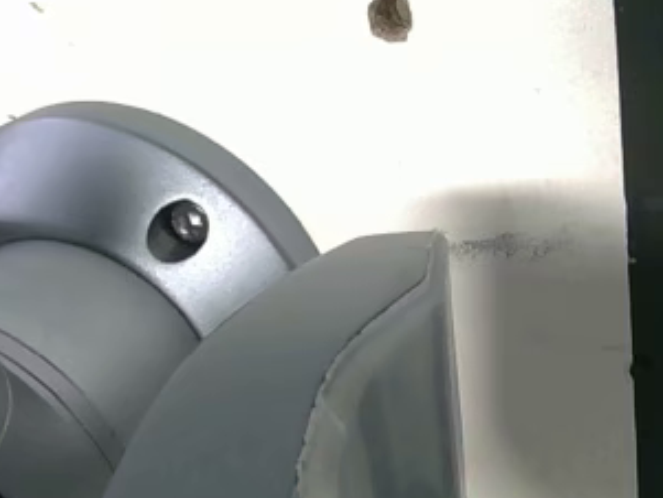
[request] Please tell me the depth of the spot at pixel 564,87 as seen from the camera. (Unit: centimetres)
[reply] 15.4
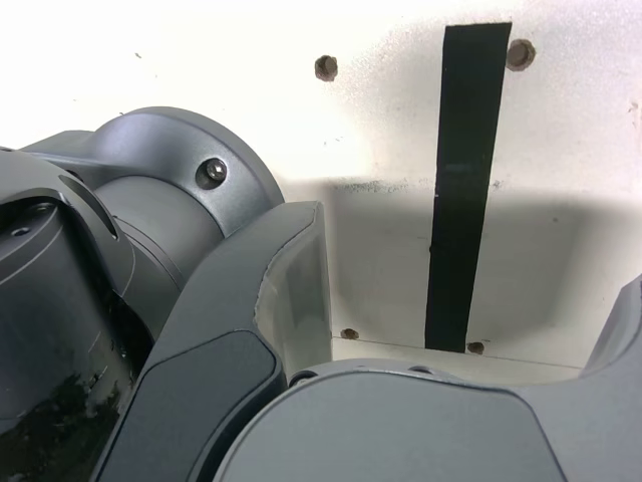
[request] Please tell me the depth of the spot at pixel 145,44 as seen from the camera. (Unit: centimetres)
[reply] 15.3
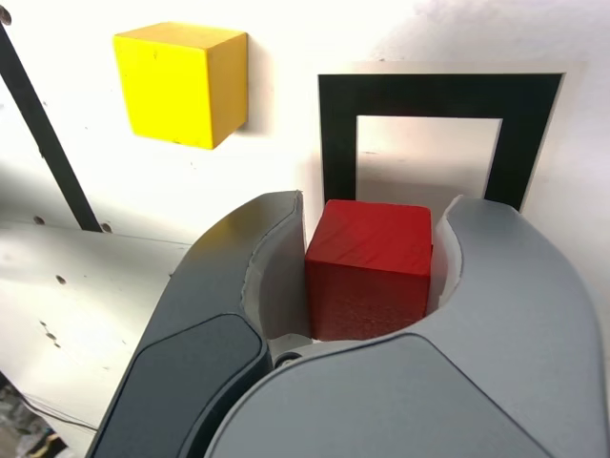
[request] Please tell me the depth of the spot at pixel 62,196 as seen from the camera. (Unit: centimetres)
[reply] 26.3
